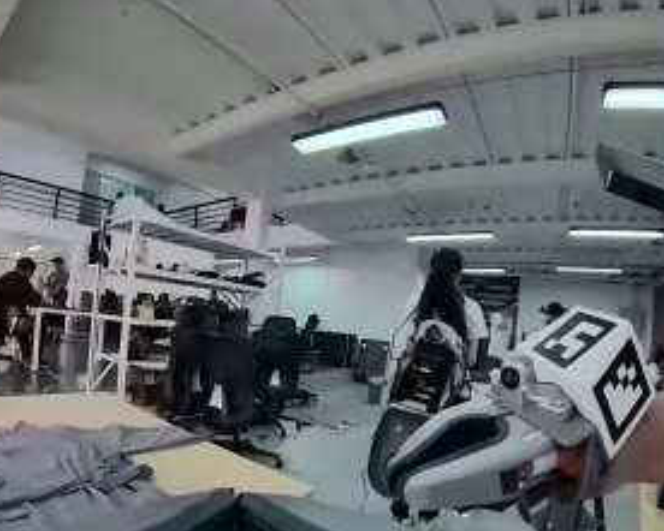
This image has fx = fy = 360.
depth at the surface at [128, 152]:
306 cm.
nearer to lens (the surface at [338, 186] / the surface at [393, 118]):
The surface at [393, 118].
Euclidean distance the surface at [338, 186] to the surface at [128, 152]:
245 cm.
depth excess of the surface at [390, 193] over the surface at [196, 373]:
194 cm.
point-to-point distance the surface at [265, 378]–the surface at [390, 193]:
253 cm.
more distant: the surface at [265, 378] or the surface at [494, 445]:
The surface at [265, 378].
